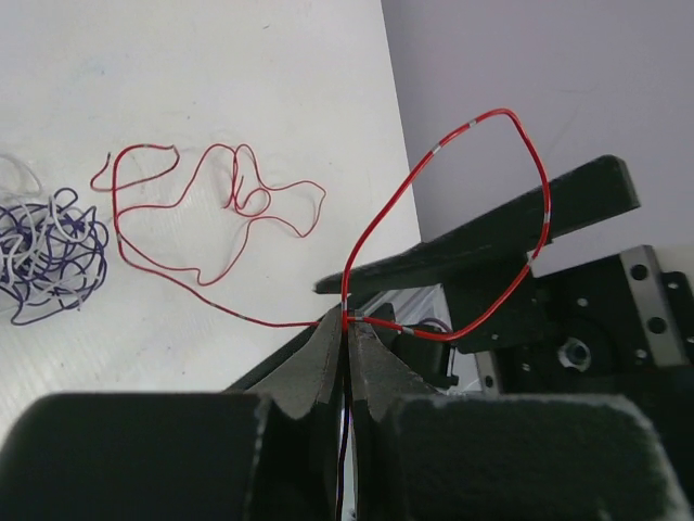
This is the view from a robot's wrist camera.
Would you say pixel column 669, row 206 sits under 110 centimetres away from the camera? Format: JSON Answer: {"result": true}
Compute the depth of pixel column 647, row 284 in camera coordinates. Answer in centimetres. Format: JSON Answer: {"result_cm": 15.9}
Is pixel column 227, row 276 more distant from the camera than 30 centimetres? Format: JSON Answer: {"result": true}
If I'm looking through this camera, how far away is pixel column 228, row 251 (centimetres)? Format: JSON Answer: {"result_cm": 42.9}
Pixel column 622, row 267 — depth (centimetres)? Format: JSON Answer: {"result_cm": 16.6}
